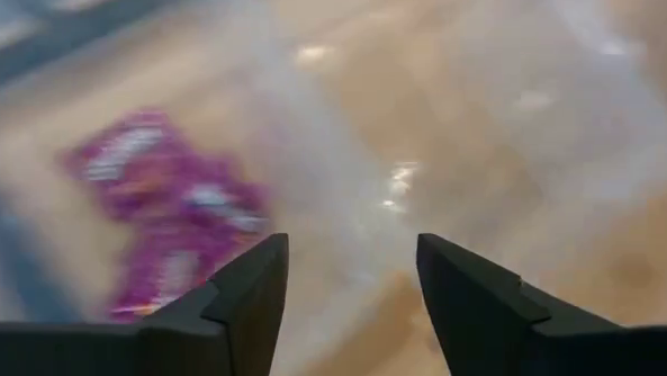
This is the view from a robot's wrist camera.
Operator: Tell me which of the spot at pixel <577, 202> and the packets at <165, 225> is more distant from the lens.
a) the packets at <165, 225>
b) the spot at pixel <577, 202>
Robot: b)
Operator: I want to know how far the spot at pixel <203, 75> is from the camera.
a) 31.9 centimetres
b) 20.8 centimetres
Robot: a)
Operator: Checking: how far is the packets at <165, 225> from the spot at pixel <313, 243>?
a) 24.4 centimetres
b) 12.3 centimetres
Robot: b)
Operator: Depth reading at the spot at pixel <313, 243>?
a) 21.4 centimetres
b) 14.3 centimetres
c) 32.0 centimetres
d) 9.5 centimetres
Robot: c)
Operator: From the camera, how far is the spot at pixel <195, 152>?
a) 30.6 centimetres
b) 14.1 centimetres
c) 6.5 centimetres
Robot: a)
